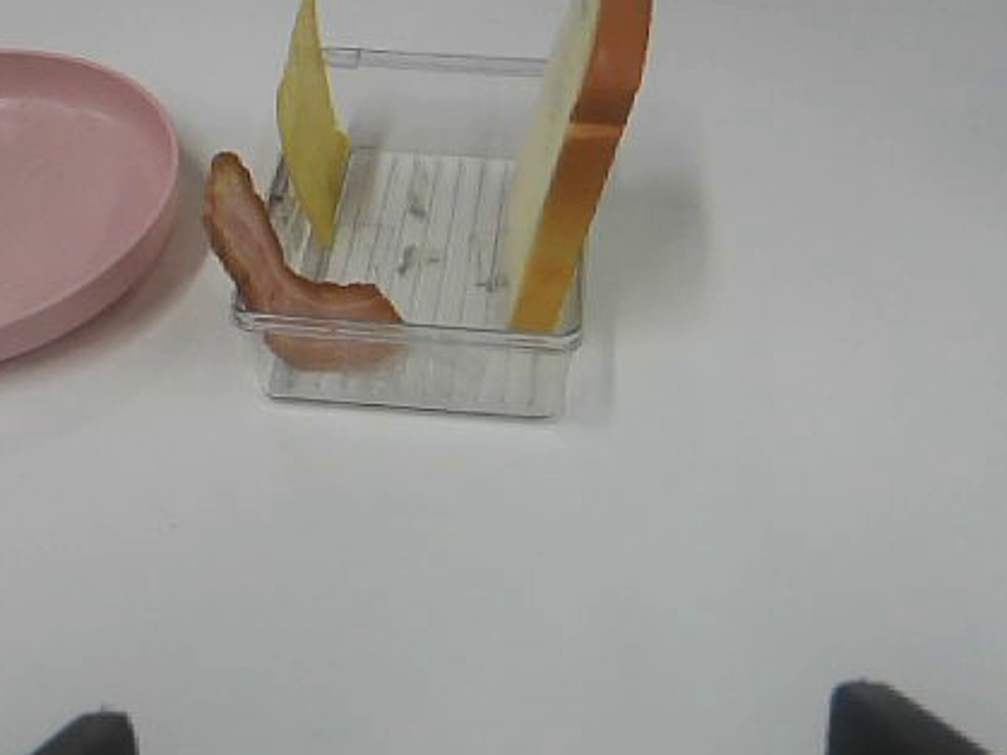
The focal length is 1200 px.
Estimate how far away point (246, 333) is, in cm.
45.5
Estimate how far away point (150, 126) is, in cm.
56.1
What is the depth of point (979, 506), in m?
0.452
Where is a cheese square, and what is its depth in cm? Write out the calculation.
Pixel: (313, 140)
Edges: (297, 15), (329, 243)
Size in pixels = sqrt((329 - 297)**2 + (243 - 15)**2) = 230 px
Physical size ~ 9.6 cm
Depth = focal length * physical size / size in pixels = 1200 * 9.6 / 230 = 50.1 cm
